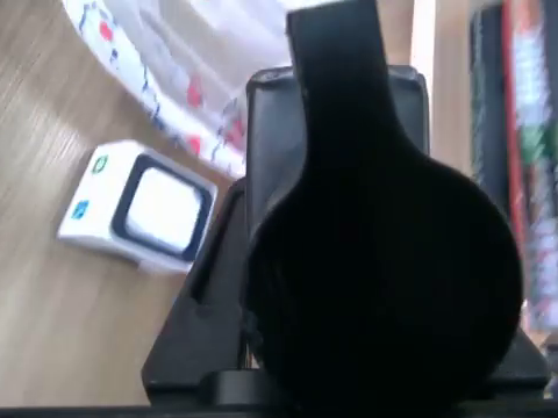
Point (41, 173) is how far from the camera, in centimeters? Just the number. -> 32.6
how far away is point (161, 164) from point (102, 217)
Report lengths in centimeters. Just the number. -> 7.1
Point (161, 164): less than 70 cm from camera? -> yes
